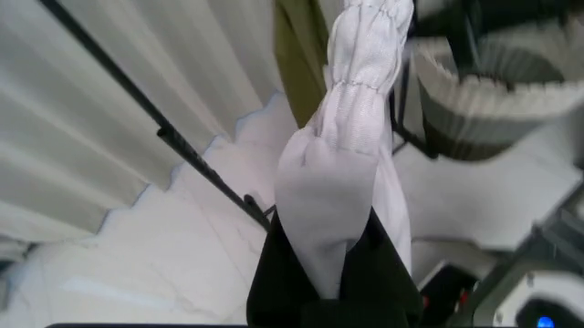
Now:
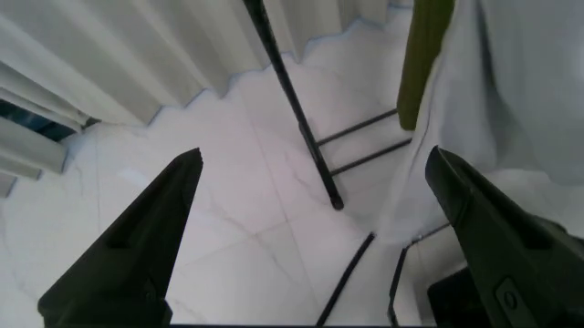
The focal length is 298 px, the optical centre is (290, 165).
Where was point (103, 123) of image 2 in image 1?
[47, 244]
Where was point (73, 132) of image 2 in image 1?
[13, 262]
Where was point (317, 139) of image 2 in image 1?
[263, 210]
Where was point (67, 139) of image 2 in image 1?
[8, 272]
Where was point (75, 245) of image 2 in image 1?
out of view
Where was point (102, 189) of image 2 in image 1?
[56, 315]
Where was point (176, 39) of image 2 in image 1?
[110, 150]
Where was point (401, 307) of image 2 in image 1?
out of view
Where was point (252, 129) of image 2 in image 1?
[201, 213]
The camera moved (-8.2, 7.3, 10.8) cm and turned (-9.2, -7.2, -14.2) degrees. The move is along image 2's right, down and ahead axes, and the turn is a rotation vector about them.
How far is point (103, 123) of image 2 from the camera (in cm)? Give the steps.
In image 1: (47, 244)
Lens distortion: small
Without the rotation = (47, 244) rotated by (9.2, 7.2, 14.2) degrees = (101, 139)
Disparity in y = 139 - 123 = 16 px
Pixels from centre = 139 - 165 = -26 px
Depth = (focal length · move down - pixels from centre · move ahead) / disparity = (298 · 7.3 - (-26) · 10.8) / 16 = (2175.4 - (-280.8)) / 16 = 2456.2 / 16 = 153.5 cm
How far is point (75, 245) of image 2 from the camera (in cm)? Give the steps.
In image 1: out of view, so can't triangulate
Depth by eye ≈ 128.0 cm
